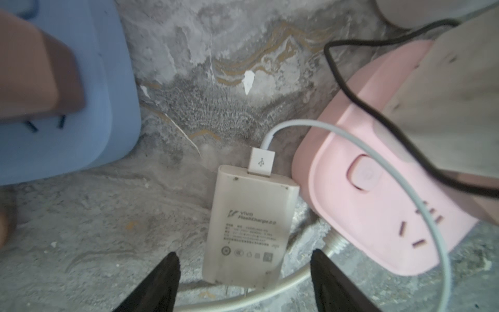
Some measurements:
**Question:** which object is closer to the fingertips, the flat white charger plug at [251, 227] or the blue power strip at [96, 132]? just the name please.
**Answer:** flat white charger plug

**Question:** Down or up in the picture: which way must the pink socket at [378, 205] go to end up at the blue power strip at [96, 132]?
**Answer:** up

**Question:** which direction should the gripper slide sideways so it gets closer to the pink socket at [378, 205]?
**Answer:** right

